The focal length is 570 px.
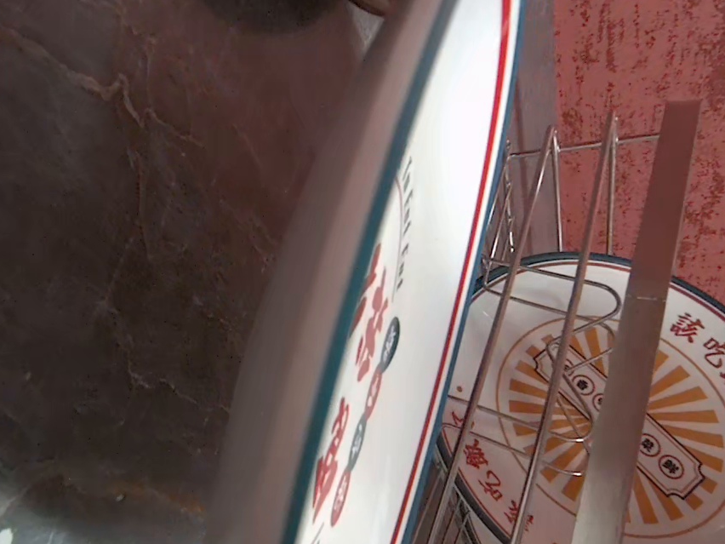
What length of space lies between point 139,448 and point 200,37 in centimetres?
11.4

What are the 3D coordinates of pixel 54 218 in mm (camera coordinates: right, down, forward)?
(-72, -12, 123)

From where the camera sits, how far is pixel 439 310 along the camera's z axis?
20.2cm

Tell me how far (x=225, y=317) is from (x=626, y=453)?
15.1cm

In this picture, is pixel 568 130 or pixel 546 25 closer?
pixel 546 25

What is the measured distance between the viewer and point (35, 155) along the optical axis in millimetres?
116

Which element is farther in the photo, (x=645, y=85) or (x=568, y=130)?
(x=568, y=130)

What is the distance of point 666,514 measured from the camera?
331mm

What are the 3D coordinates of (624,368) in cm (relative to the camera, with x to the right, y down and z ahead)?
(9.6, 3.5, 25.9)

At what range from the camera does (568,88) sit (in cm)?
67.2

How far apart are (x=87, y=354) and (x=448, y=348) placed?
13.3 centimetres

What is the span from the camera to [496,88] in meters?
0.176

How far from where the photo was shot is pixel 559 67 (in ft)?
2.162

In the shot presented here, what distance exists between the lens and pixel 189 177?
16.5 cm

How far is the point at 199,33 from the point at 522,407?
0.265m

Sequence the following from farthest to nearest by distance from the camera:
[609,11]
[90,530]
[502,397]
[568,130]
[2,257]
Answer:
[568,130] → [609,11] → [502,397] → [90,530] → [2,257]

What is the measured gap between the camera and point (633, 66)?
0.635 meters

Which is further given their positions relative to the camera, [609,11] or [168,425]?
[609,11]

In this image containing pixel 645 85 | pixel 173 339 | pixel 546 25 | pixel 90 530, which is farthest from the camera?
pixel 645 85

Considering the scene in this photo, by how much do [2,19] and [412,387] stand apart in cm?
15.1

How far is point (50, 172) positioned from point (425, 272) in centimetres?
10.9

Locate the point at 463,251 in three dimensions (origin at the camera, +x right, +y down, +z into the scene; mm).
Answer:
(31, -6, 209)

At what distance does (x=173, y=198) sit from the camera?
15.9cm
